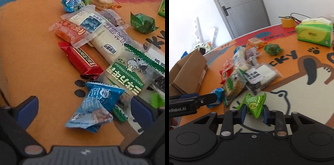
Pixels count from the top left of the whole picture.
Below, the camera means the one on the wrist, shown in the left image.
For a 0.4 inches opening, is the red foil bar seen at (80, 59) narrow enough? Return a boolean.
false
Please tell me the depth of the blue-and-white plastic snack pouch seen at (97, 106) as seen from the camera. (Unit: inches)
6.3 inches
